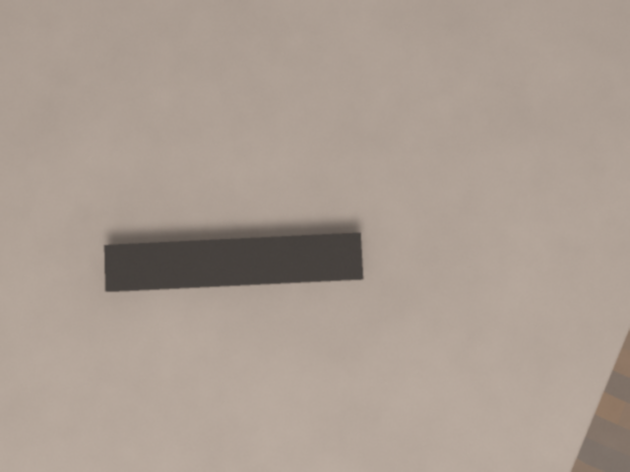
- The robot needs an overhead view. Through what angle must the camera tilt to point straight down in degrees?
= 6
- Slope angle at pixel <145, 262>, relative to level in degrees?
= 0
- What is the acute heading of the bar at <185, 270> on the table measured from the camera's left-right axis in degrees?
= 3
